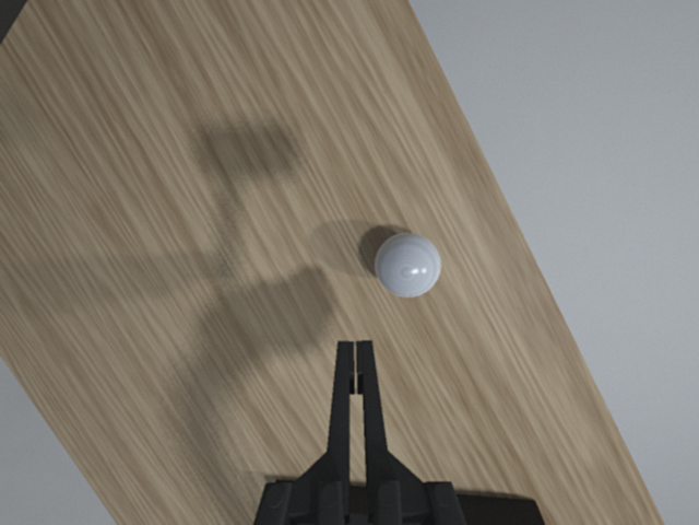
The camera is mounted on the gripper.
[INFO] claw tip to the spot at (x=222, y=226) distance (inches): 6.1
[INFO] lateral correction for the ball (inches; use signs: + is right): 1.2
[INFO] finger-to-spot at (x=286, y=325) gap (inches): 4.4
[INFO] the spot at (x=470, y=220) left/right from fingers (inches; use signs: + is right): 3.0
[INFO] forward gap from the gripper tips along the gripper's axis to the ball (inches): 1.7
